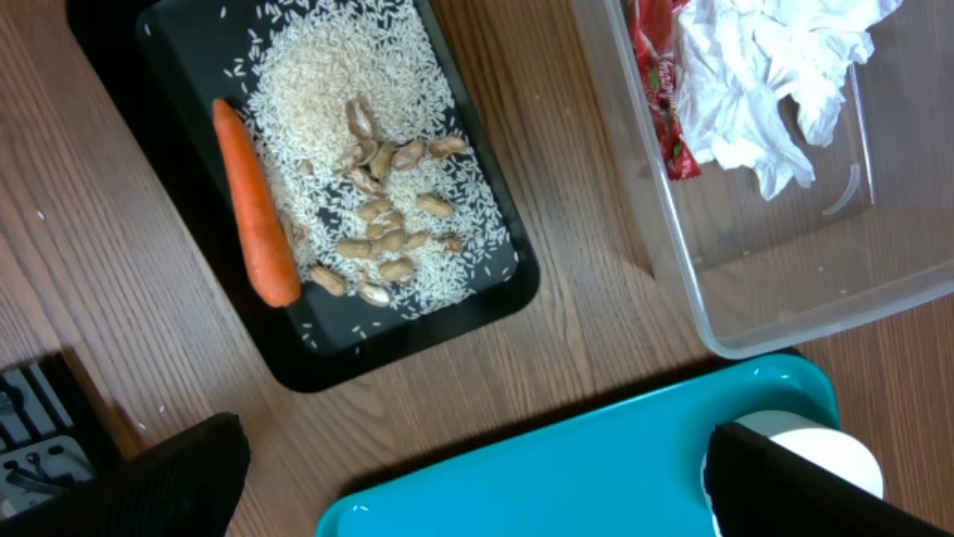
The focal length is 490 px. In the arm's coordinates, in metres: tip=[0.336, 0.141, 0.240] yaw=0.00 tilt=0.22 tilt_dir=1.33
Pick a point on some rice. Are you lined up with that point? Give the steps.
Rice: pixel (349, 51)
Where the gripper would land: (459, 234)
Gap right in the picture: about -0.067 m
Gap up in the picture: about 0.115 m
Picture right, in the arm's axes = (cos(yaw), sin(yaw)) = (cos(0.00), sin(0.00)) = (1.000, 0.000)
Picture up, in the arm's axes = (-sin(yaw), cos(yaw)) = (0.000, 1.000)
Move = gap right * picture right + gap up * picture up = -0.067 * (1.000, 0.000) + 0.115 * (0.000, 1.000) = (-0.067, 0.115) m
Target = tip + move = (0.336, 0.141) + (-0.067, 0.115) = (0.269, 0.256) m
Distance to move = sqrt((-0.067)^2 + 0.115^2) = 0.133 m
Lined up (within 0.02 m)? 0.133 >= 0.02, so no
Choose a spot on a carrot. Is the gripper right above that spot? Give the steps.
Carrot: pixel (266, 252)
Where the gripper would land: (459, 234)
Gap right in the picture: about -0.123 m
Gap up in the picture: about -0.007 m
Picture right, in the arm's axes = (cos(yaw), sin(yaw)) = (cos(0.00), sin(0.00)) = (1.000, 0.000)
Picture up, in the arm's axes = (-sin(yaw), cos(yaw)) = (0.000, 1.000)
Move = gap right * picture right + gap up * picture up = -0.123 * (1.000, 0.000) + (-0.007) * (0.000, 1.000) = (-0.123, -0.007) m
Target = tip + move = (0.336, 0.141) + (-0.123, -0.007) = (0.213, 0.134) m
Distance to move = sqrt((-0.123)^2 + (-0.007)^2) = 0.123 m
Lined up (within 0.02 m)? 0.123 >= 0.02, so no
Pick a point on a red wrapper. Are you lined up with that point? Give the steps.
Red wrapper: pixel (644, 35)
Where the gripper would land: (459, 234)
Gap right in the picture: about 0.106 m
Gap up in the picture: about 0.121 m
Picture right, in the arm's axes = (cos(yaw), sin(yaw)) = (cos(0.00), sin(0.00)) = (1.000, 0.000)
Picture up, in the arm's axes = (-sin(yaw), cos(yaw)) = (0.000, 1.000)
Move = gap right * picture right + gap up * picture up = 0.106 * (1.000, 0.000) + 0.121 * (0.000, 1.000) = (0.106, 0.121) m
Target = tip + move = (0.336, 0.141) + (0.106, 0.121) = (0.442, 0.262) m
Distance to move = sqrt(0.106^2 + 0.121^2) = 0.161 m
Lined up (within 0.02 m)? 0.161 >= 0.02, so no
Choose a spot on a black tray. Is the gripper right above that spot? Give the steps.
Black tray: pixel (170, 124)
Where the gripper would land: (459, 234)
Gap right in the picture: about -0.182 m
Gap up in the picture: about 0.072 m
Picture right, in the arm's axes = (cos(yaw), sin(yaw)) = (cos(0.00), sin(0.00)) = (1.000, 0.000)
Picture up, in the arm's axes = (-sin(yaw), cos(yaw)) = (0.000, 1.000)
Move = gap right * picture right + gap up * picture up = -0.182 * (1.000, 0.000) + 0.072 * (0.000, 1.000) = (-0.182, 0.072) m
Target = tip + move = (0.336, 0.141) + (-0.182, 0.072) = (0.154, 0.213) m
Distance to move = sqrt((-0.182)^2 + 0.072^2) = 0.196 m
Lined up (within 0.02 m)? 0.196 >= 0.02, so no
